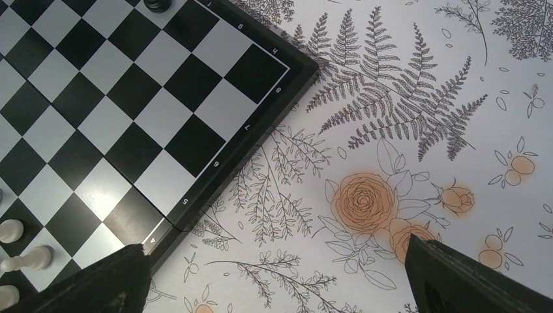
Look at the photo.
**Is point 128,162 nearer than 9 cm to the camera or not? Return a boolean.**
false

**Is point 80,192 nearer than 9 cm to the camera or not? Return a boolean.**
false

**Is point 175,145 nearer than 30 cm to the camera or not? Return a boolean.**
true

